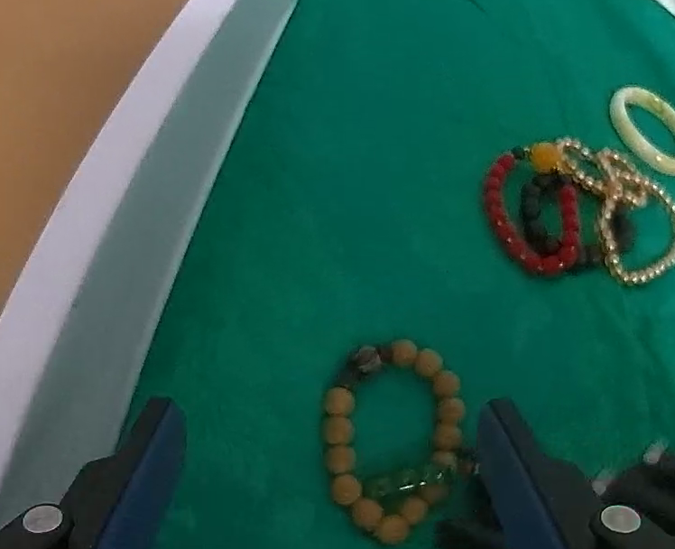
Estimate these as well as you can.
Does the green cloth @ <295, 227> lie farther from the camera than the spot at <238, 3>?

yes

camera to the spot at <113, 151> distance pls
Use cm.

13.5

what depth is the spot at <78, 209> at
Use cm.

12.5

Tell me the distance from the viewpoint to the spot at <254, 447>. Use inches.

8.2

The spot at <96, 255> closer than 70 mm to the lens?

no

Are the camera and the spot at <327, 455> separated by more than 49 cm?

no

